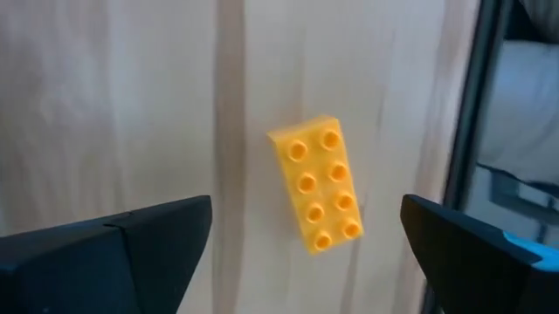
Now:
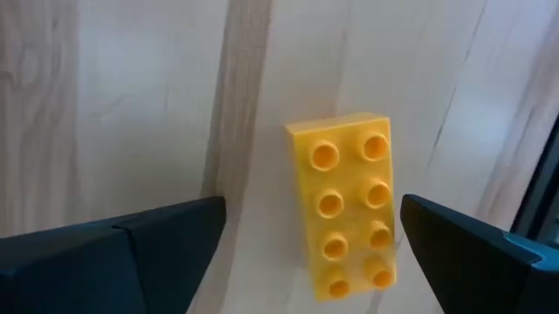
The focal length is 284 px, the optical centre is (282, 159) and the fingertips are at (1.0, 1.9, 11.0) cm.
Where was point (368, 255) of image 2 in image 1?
[339, 214]
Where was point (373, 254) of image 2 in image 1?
[342, 213]
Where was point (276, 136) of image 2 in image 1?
[262, 139]
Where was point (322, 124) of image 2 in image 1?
[293, 129]
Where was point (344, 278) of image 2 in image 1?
[325, 234]
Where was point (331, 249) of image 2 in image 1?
[313, 215]
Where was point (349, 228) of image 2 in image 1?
[323, 198]
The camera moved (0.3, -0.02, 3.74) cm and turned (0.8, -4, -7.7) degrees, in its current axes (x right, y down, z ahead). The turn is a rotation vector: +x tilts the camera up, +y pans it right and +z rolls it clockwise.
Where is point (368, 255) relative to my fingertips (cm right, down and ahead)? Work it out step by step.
Match in image 1: (339, 214)
Lens distortion: small
With the camera's turn undone = (339, 214) rotated by (-0.8, 4, 7.7) degrees = (352, 228)
Disparity in y = 228 - 255 = -27 px
Pixels from centre = 228 - 159 = 69 px
Depth = (focal length · move down - pixels from centre · move ahead) / disparity = (284 · (-0.02) - 69 · 3.74) / (-27) = (-5.68 - 258.06) / (-27) = -263.74 / (-27) = 9.8 cm
Right of the camera = (x - centre x) · depth / focal length = (368 - 282) · 9.8 / 284 = 3.0 cm
Down from the camera = (y - centre y) · depth / focal length = (255 - 159) · 9.8 / 284 = 3.3 cm
Offset = (right, down, depth) - fingertips = (3.0, 3.3, 9.8) - (1.0, 1.9, 11.0) = (2.0, 1.4, -1.2) cm
Between the fingers? yes
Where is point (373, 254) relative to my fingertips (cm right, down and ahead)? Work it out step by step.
Match in image 1: (342, 213)
Lens distortion: small
With the camera's turn undone = (342, 213) rotated by (-0.8, 4, 7.7) degrees = (355, 227)
Disparity in y = 227 - 254 = -27 px
Pixels from centre = 227 - 159 = 68 px
Depth = (focal length · move down - pixels from centre · move ahead) / disparity = (284 · (-0.02) - 68 · 3.74) / (-27) = (-5.68 - 254.32) / (-27) = -260 / (-27) = 9.6 cm
Right of the camera = (x - centre x) · depth / focal length = (373 - 282) · 9.6 / 284 = 3.1 cm
Down from the camera = (y - centre y) · depth / focal length = (254 - 159) · 9.6 / 284 = 3.2 cm
Offset = (right, down, depth) - fingertips = (3.1, 3.2, 9.6) - (1.0, 1.9, 11.0) = (2.1, 1.3, -1.4) cm
Between the fingers? maybe
